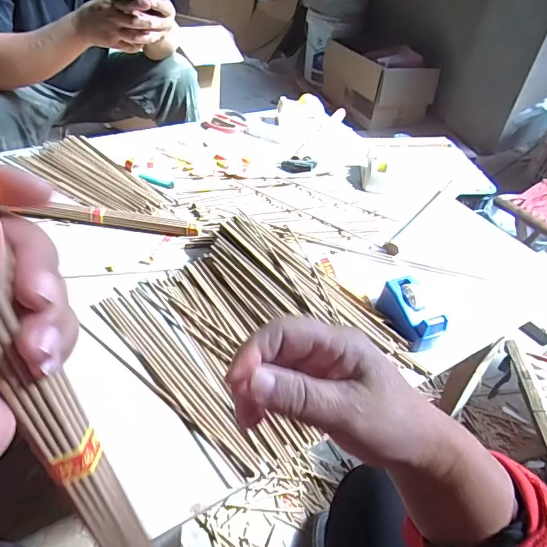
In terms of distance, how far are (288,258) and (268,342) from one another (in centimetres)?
42.9

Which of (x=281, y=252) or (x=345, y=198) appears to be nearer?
(x=281, y=252)

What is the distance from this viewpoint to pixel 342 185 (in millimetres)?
887

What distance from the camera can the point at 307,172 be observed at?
2.986 feet

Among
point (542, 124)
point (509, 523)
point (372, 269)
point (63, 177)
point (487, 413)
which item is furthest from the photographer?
point (542, 124)

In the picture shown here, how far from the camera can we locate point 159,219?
29.00 inches

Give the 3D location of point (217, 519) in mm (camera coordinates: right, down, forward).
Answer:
(-103, 454, 816)

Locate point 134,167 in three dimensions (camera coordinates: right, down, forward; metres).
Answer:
(-0.267, -0.204, 0.851)

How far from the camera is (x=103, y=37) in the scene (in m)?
0.847

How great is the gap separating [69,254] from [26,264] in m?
0.551

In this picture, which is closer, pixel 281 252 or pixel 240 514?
pixel 281 252

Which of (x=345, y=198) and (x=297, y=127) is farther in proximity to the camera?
(x=297, y=127)

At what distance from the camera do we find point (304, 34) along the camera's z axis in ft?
7.842

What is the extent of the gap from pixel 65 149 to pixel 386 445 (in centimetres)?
87.4

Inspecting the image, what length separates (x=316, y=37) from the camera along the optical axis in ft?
7.525

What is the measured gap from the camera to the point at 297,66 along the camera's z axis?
98.55 inches

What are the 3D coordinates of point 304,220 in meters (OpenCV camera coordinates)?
(0.055, -0.093, 0.782)

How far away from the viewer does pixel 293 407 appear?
0.690 ft

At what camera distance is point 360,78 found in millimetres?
2070

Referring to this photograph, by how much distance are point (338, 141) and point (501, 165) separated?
1.181 metres

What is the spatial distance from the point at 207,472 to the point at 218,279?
26.9 cm

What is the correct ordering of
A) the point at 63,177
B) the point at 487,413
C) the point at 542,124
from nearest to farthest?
the point at 63,177
the point at 487,413
the point at 542,124

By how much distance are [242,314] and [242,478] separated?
0.215 m
